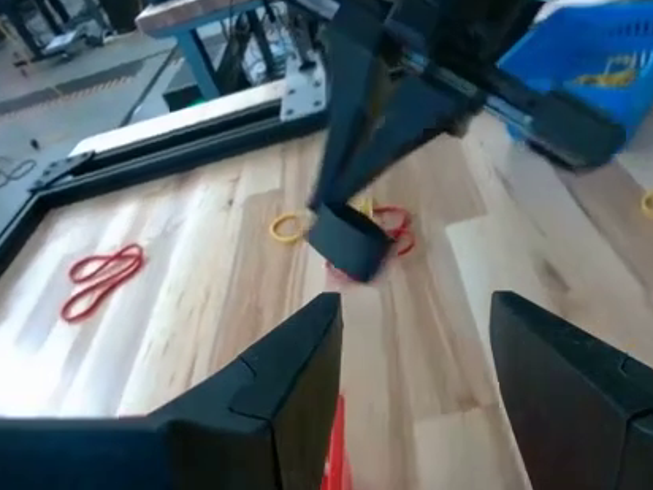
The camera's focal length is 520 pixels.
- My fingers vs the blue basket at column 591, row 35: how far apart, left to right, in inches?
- About 7.3 in right.
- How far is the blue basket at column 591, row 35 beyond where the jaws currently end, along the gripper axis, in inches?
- Close to 15.7 in.
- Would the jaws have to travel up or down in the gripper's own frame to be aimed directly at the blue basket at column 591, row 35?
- It's up.
